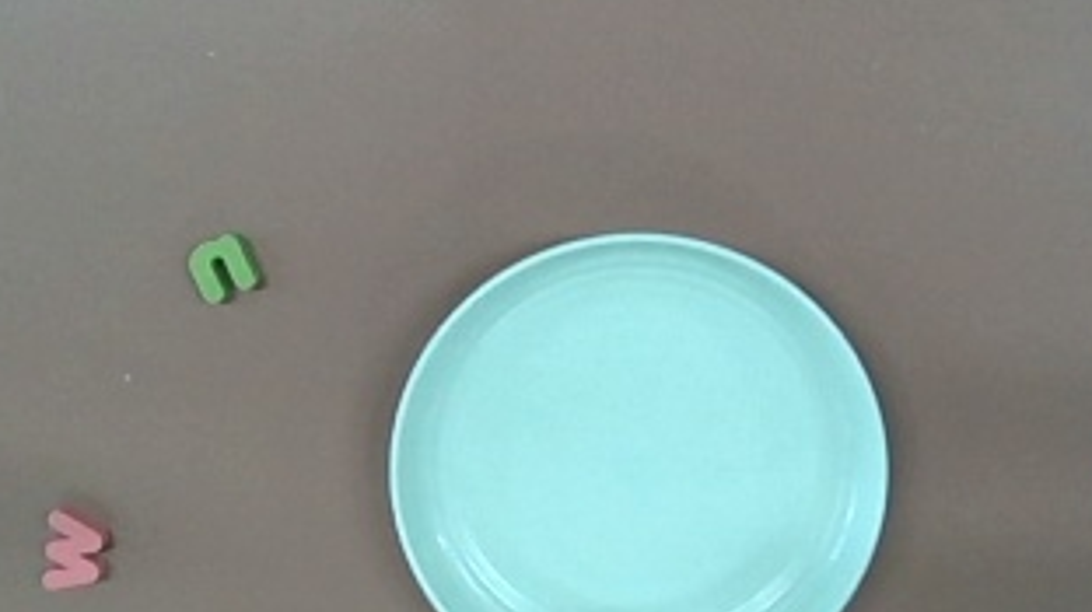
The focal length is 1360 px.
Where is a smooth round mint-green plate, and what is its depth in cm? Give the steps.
Location: (635, 442)
Endpoints: (390, 472), (887, 472)
Apparent span = 887 - 390 = 497 px
Physical span ≈ 20.0 cm
Distance = focal length * physical span / apparent span = 1360 * 20.0 / 497 = 54.7 cm
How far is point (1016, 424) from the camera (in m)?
0.555
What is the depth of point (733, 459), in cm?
55.7
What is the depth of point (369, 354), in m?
0.562
